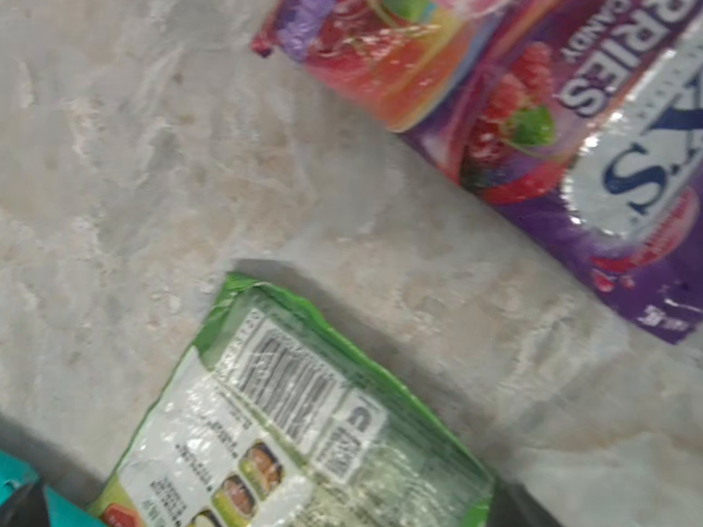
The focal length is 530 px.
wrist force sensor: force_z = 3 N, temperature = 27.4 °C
What's the straight distance from the green packet at (291, 477) over to pixel (220, 47)? Answer: 16.0 centimetres
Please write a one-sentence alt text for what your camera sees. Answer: A purple candy bag and a green-edged packet lie on a mottled stone-like surface, with a bit of a teal object at the corner.
When you look at this picture and think about how far things are from the camera, which would you say is nearer, pixel (305, 9) or pixel (494, 225)? Answer: pixel (305, 9)
Depth ordering question: pixel (521, 44) in front of pixel (258, 108) relative to the camera? (yes/no) Answer: yes
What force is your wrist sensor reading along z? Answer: My wrist sensor reads 3 N along z.
am i right that pixel (223, 211) is further from camera than pixel (540, 152)
(yes/no) Answer: yes
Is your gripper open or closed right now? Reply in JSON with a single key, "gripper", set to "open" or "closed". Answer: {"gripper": "open"}
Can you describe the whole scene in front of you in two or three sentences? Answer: I'm looking down at a mottled beige and grey surface with a few packaged items on it. A purple candy bag with pictures of berries is at the top right, and a green-edged packet with a barcode lies near the bottom. Part of a teal object shows in the bottom left corner, and dark, blurry gripper tips are at the bottom edge.
